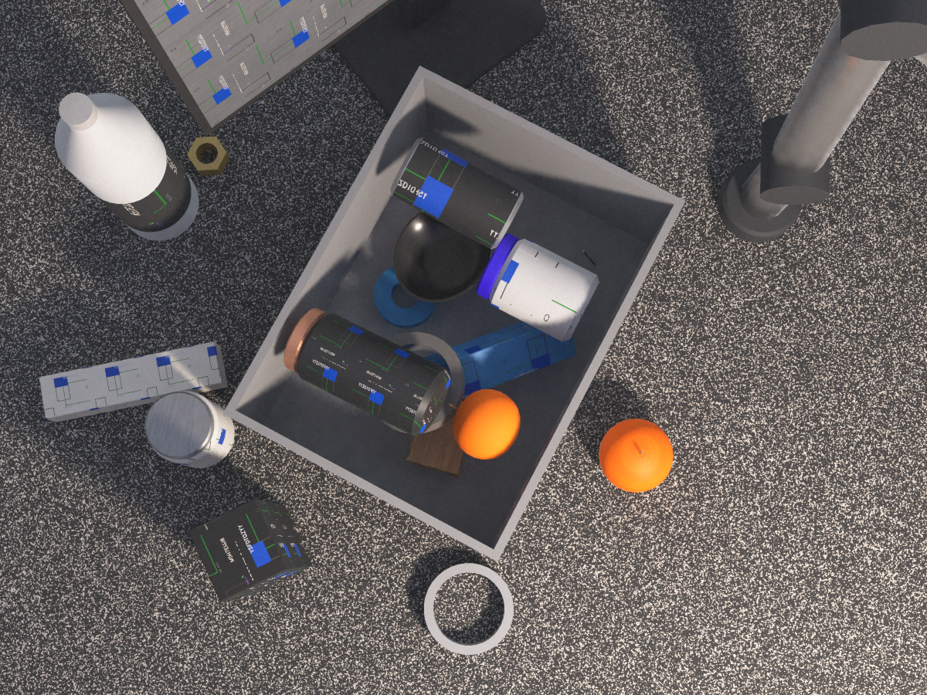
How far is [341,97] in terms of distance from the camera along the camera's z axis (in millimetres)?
1434

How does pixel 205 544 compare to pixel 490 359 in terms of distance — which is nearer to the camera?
pixel 205 544

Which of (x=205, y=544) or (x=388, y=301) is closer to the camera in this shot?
(x=205, y=544)

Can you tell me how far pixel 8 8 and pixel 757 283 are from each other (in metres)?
0.917

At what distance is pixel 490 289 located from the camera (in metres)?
1.274

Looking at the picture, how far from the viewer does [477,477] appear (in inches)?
53.67

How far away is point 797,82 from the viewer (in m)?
1.436

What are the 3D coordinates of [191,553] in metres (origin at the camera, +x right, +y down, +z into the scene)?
(-0.295, 0.223, 1.354)

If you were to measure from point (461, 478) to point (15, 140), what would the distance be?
63.8 centimetres

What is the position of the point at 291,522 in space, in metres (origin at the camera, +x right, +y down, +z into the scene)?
(-0.186, 0.189, 1.349)

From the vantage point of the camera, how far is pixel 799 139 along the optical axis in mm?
1127

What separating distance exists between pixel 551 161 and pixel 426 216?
15.8 cm

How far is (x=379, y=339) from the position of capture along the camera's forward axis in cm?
121.4

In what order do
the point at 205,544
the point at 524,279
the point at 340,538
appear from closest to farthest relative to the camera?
the point at 205,544
the point at 524,279
the point at 340,538

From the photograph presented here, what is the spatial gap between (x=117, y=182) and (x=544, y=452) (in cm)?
48.3

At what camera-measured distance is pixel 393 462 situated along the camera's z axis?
136.6 centimetres

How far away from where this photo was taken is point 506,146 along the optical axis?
1.334 metres

